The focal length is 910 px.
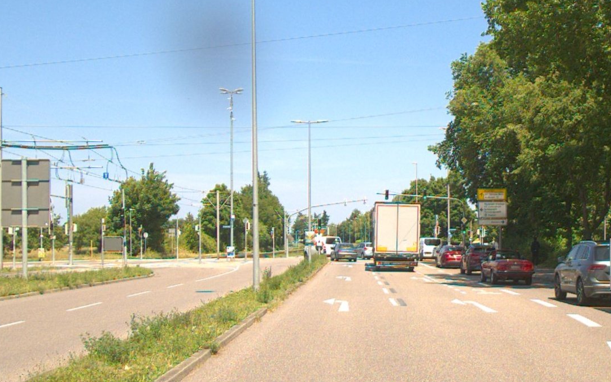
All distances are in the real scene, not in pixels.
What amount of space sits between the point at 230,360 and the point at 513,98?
1857 inches

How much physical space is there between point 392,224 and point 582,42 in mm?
20073

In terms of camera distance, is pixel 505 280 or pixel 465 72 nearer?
pixel 505 280

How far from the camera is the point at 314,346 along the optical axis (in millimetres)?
13576

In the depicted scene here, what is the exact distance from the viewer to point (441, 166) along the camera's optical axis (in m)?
68.8

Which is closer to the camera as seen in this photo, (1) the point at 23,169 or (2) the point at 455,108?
(1) the point at 23,169

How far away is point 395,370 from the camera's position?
428 inches

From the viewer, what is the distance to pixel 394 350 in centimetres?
1290

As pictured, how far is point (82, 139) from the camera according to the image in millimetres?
54457

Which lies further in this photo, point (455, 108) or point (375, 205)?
point (455, 108)

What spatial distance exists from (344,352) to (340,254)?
193ft

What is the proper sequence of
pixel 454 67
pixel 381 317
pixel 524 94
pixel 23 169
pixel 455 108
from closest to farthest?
pixel 381 317
pixel 23 169
pixel 524 94
pixel 455 108
pixel 454 67

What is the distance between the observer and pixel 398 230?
2001 inches

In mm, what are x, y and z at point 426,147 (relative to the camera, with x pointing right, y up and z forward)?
(9149, 3148, 68503)

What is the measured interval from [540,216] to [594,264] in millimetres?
40954

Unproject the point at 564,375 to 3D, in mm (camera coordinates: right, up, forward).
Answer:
(3009, -2041, 10330)

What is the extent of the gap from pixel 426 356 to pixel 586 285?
11975mm

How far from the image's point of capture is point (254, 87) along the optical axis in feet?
85.5

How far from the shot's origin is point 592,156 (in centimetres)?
4591

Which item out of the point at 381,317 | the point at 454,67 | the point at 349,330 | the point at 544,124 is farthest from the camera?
the point at 454,67

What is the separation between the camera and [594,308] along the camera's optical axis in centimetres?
2178

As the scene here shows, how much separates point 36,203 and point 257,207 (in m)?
12.3

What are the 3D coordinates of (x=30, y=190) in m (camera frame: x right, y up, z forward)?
(-10.15, -0.01, 34.79)
